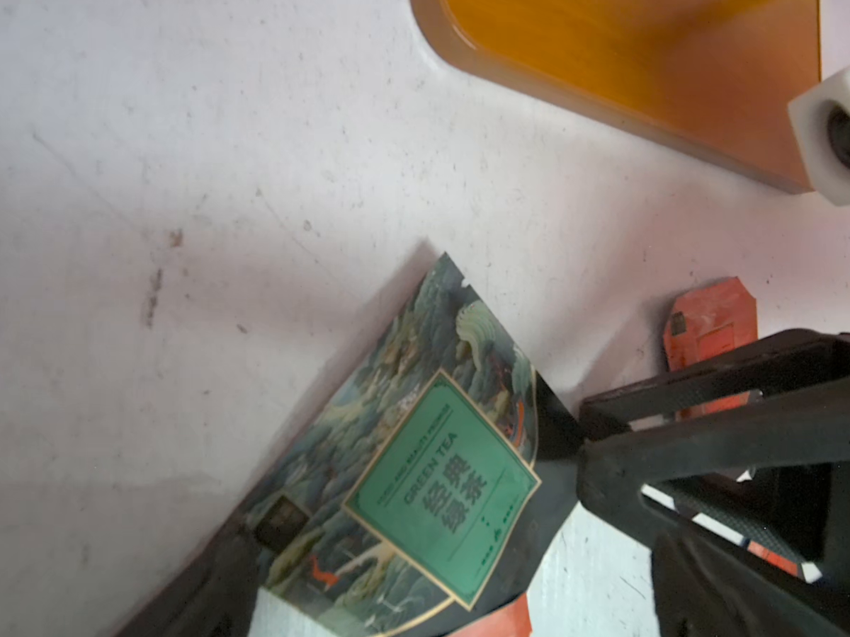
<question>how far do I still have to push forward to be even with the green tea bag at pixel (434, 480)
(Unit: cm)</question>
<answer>Around 2.3 cm forward.</answer>
